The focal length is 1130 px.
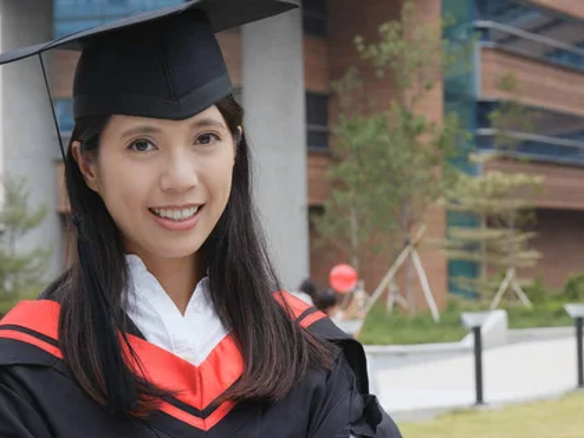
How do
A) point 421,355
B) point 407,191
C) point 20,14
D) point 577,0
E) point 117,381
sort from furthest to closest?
1. point 577,0
2. point 20,14
3. point 407,191
4. point 421,355
5. point 117,381

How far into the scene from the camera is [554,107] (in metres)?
26.8

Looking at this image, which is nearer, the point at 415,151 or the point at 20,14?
the point at 415,151

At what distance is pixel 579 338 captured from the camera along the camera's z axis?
10706 mm

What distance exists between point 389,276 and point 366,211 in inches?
48.2

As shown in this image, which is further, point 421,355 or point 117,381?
point 421,355

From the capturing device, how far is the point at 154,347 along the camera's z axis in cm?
189

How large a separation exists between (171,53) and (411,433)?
673cm

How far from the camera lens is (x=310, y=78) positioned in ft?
79.7

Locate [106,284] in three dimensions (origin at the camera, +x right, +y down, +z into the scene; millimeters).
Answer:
(-314, 111, 1909)

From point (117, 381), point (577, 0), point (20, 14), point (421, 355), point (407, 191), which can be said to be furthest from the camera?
point (577, 0)

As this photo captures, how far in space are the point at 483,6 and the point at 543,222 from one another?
6149mm

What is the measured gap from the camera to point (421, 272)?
19.3m

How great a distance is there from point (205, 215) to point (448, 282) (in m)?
22.6

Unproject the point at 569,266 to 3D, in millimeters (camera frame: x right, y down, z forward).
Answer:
(7107, 1226, 29115)

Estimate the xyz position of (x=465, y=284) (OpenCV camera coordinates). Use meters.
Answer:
(3.41, 1.30, 22.35)

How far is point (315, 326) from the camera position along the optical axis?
2.09 m

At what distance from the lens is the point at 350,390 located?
201 cm

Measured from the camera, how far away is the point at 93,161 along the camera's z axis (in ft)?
6.44

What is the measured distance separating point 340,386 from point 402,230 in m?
17.8

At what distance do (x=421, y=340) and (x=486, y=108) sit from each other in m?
9.16

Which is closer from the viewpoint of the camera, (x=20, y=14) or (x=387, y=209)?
(x=387, y=209)

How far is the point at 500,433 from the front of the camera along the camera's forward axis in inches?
325
